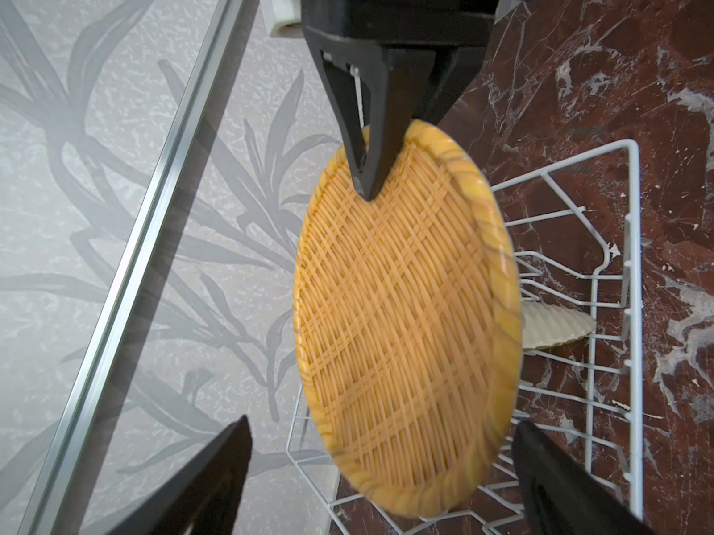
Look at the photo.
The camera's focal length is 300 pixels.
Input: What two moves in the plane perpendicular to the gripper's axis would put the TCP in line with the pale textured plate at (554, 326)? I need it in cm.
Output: Right: 12.0 centimetres, then down: 4.2 centimetres.
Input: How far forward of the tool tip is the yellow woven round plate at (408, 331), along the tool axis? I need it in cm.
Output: 5.4 centimetres.
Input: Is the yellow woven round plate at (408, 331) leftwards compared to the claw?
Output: No.
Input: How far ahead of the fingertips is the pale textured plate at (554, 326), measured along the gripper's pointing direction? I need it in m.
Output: 0.108 metres.
